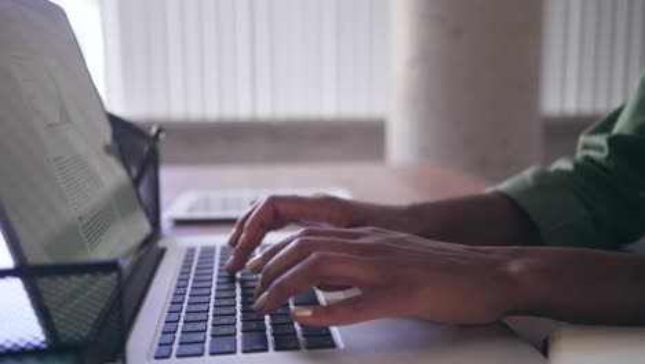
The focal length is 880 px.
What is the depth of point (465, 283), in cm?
54.4
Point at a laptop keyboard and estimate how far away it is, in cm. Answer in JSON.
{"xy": [229, 313], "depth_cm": 57.1}
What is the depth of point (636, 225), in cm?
72.8
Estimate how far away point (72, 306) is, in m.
0.466
